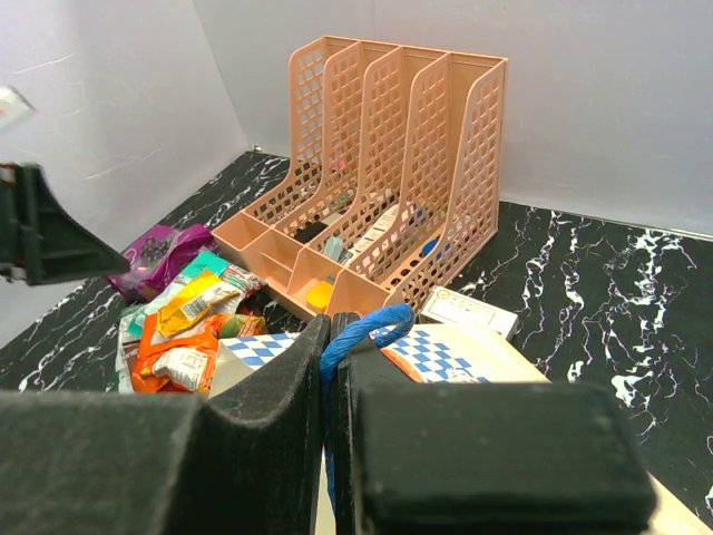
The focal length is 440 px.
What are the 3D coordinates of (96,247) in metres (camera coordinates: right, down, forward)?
(-0.234, -0.021, 0.389)

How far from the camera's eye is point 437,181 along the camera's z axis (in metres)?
0.657

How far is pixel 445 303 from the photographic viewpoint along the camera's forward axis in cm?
57.9

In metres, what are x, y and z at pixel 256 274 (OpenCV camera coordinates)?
(-0.156, 0.005, 0.680)

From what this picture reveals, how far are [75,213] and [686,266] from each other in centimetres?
99.1

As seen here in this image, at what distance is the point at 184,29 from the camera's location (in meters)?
0.863

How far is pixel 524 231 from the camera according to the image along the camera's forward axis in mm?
700

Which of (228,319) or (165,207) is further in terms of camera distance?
(165,207)

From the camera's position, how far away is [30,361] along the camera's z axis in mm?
686

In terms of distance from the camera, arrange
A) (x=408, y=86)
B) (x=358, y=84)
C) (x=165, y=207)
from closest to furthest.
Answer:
(x=408, y=86) < (x=358, y=84) < (x=165, y=207)

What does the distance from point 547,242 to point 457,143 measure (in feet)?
0.679

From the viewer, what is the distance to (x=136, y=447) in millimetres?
32

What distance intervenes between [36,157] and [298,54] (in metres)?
0.465

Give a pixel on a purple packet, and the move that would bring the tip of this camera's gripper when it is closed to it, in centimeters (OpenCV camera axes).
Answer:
[162,254], offset (-30.5, -4.4, 55.0)

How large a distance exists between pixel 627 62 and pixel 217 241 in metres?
0.627

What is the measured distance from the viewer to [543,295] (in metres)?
0.605

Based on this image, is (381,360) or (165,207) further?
(165,207)

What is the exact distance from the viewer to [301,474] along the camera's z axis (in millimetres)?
85
